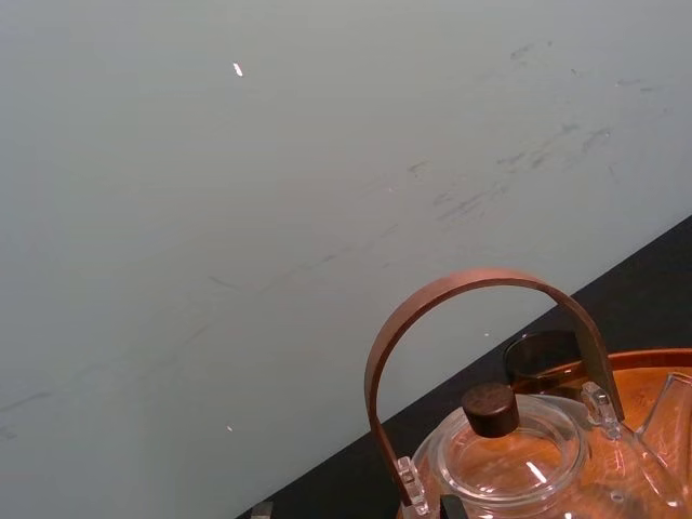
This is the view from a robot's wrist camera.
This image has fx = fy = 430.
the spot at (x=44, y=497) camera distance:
370 millimeters
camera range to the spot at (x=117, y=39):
324 millimeters
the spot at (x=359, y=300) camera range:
426 millimeters
